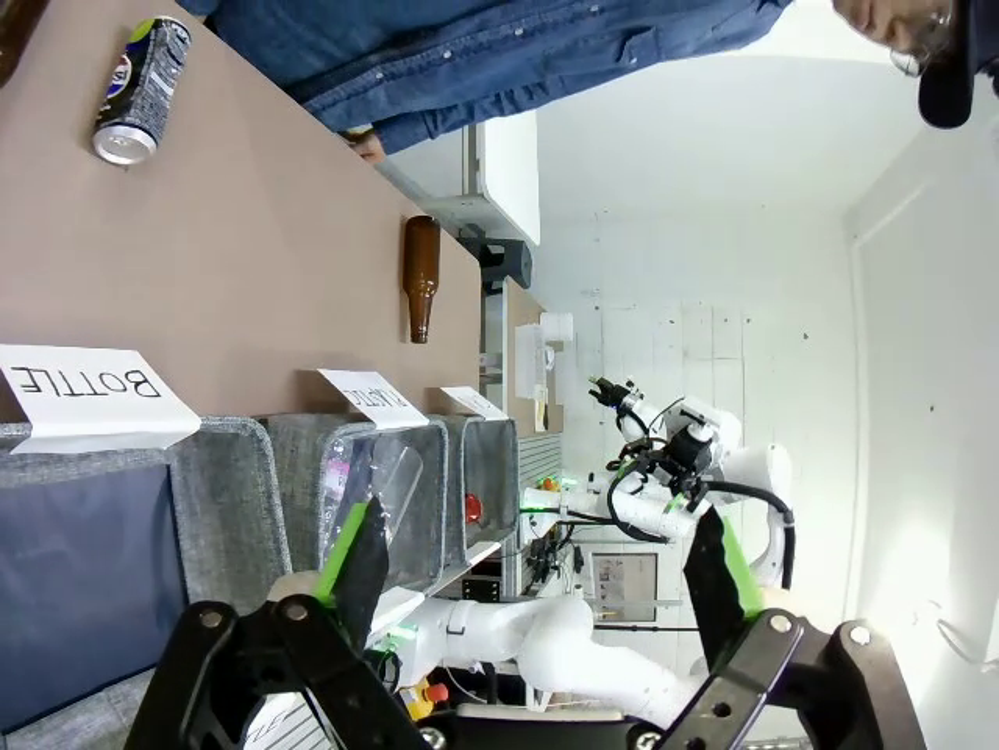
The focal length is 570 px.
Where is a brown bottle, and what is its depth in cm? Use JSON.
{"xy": [422, 253], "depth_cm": 83.6}
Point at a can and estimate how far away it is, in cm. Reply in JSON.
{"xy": [130, 128], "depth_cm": 31.0}
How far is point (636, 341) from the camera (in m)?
3.583
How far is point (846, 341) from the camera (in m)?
3.019
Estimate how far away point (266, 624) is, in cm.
9.8
